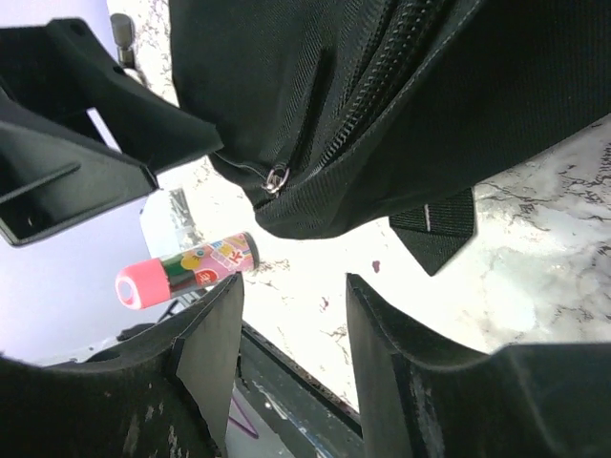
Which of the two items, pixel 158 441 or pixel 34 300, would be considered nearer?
pixel 158 441

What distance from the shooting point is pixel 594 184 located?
13.0 centimetres

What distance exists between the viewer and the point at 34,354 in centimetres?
74.3

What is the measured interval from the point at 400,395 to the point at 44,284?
86.5cm

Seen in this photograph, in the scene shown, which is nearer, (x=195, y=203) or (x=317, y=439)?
(x=317, y=439)

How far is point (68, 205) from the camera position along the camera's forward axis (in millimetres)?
178

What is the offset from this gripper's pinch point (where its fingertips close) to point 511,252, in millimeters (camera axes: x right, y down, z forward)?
(94, -11, 12)

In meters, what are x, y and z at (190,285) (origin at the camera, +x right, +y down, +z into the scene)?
(-0.113, 0.052, 0.359)

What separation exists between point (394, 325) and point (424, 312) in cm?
13.6

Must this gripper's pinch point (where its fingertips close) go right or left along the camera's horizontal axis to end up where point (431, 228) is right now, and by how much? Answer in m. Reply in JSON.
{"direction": "right", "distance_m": 0.069}

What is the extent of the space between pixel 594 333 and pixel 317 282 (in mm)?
195

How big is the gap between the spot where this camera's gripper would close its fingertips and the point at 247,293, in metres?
0.317

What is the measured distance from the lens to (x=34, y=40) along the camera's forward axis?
20.7 centimetres

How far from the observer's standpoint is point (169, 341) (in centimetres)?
8.1

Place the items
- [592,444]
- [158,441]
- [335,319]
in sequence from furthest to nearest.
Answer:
[335,319] > [158,441] > [592,444]

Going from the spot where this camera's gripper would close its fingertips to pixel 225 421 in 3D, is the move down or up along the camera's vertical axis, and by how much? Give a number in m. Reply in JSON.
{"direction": "down", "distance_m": 0.040}

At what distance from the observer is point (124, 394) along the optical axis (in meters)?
0.054

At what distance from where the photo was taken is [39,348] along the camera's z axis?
29.32 inches

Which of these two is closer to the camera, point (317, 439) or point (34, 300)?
point (317, 439)

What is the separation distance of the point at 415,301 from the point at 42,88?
0.798ft

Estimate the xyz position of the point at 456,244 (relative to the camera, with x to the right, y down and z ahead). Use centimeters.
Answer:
(7.3, 0.6, 18.3)

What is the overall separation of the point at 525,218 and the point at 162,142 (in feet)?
0.637

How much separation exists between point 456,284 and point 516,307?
30 millimetres

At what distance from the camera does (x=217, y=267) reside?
0.370 meters

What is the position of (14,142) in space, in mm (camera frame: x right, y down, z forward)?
(-132, -40, 166)

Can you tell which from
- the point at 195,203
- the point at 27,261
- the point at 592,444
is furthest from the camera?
the point at 27,261

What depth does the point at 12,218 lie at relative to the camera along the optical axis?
6.96 inches
